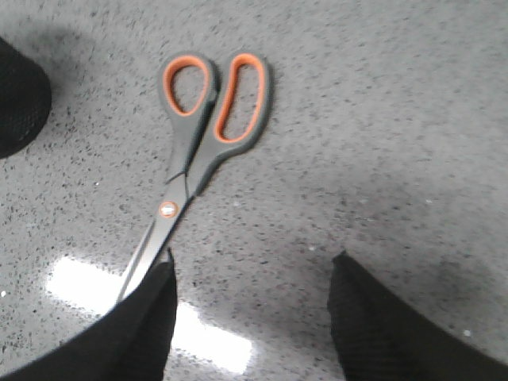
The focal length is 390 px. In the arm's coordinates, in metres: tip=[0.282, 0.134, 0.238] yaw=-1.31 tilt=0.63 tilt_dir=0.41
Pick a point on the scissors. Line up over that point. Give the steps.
Scissors: pixel (202, 147)
Going straight down, the gripper lands at: (281, 286)
Offset right in the image ≈ -0.046 m
Offset up in the image ≈ 0.088 m
Image right, in the arm's axes = (cos(yaw), sin(yaw)) = (cos(-1.31), sin(-1.31)) = (0.258, -0.966)
Image up, in the arm's axes = (-sin(yaw), cos(yaw)) = (0.966, 0.258)
Move = offset right * image right + offset up * image up = -0.046 * (0.258, -0.966) + 0.088 * (0.966, 0.258) = (0.073, 0.067) m
Goal = tip + move = (0.282, 0.134) + (0.073, 0.067) = (0.355, 0.201) m
Distance to move = sqrt(0.073^2 + 0.067^2) = 0.099 m
Already lined up (within 0.02 m)? 0.099 >= 0.02, so no
